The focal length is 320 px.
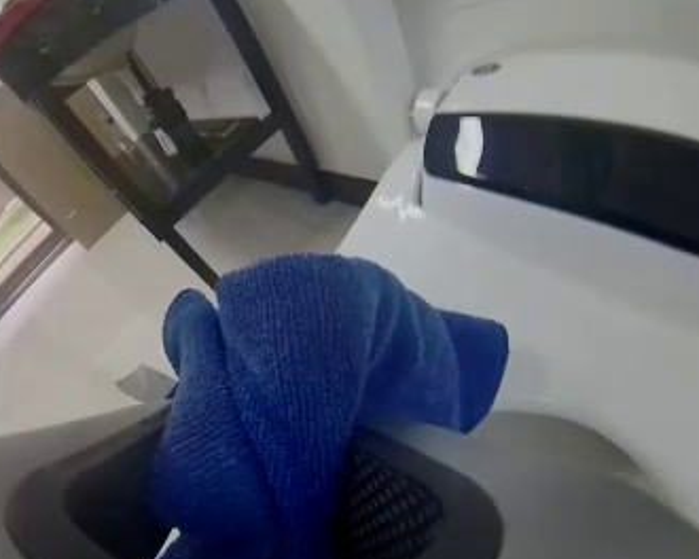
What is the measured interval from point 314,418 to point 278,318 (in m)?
0.025

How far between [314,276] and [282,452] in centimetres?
4.3

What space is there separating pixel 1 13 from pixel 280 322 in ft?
2.242

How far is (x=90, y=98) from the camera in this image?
39.34 inches

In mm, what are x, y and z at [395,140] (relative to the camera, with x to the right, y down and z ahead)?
(113, -308, 697)

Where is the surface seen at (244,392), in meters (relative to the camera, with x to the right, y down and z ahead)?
(-0.024, 0.028, 0.072)

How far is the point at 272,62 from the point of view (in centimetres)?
67.1

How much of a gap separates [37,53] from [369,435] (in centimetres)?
69.0

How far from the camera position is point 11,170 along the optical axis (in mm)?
978

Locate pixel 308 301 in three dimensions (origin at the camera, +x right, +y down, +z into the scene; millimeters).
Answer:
(-10, 6, 78)

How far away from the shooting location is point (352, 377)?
3.15 inches

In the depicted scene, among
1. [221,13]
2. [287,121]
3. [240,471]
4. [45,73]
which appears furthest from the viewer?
[287,121]

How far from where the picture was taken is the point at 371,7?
1.431ft

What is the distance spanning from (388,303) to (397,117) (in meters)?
0.647

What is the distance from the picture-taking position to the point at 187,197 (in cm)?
67.6

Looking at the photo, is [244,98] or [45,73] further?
[244,98]

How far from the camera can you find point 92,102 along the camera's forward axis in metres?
1.014

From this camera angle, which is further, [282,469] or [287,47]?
[287,47]

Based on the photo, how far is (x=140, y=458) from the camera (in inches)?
2.52

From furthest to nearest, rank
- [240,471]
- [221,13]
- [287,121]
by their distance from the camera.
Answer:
[287,121], [221,13], [240,471]

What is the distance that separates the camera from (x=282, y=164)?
1072 millimetres
